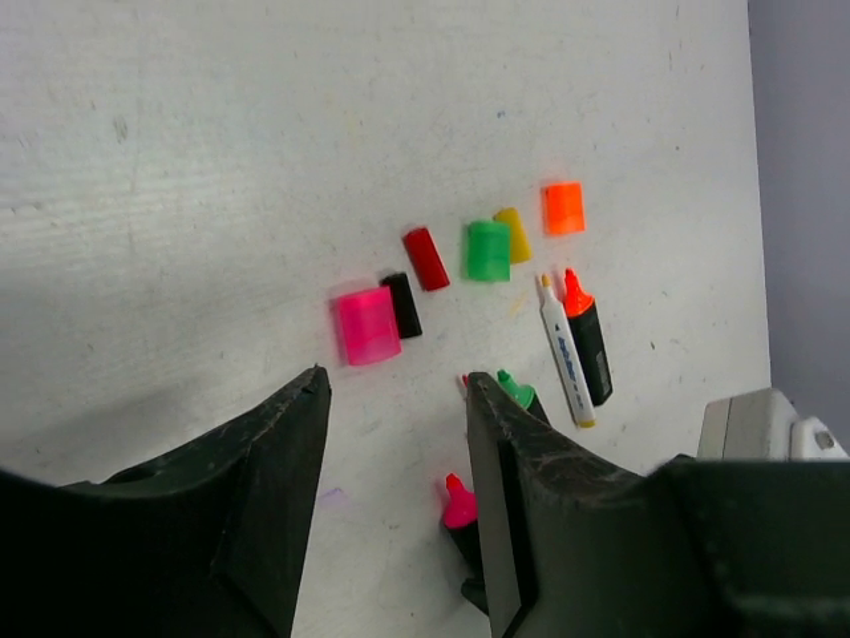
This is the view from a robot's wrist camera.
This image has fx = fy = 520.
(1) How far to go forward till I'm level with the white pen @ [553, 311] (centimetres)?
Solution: 12.6 centimetres.
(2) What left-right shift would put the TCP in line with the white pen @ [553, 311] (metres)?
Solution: 0.089 metres right, approximately.
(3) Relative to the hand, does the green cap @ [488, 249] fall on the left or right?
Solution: Right, as far as I can tell.
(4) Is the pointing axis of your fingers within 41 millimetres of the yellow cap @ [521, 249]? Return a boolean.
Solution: False
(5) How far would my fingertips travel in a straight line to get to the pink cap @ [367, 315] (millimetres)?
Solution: The fingertips are 79 millimetres from the pink cap @ [367, 315].
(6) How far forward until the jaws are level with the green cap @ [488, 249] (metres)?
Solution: About 0.121 metres.
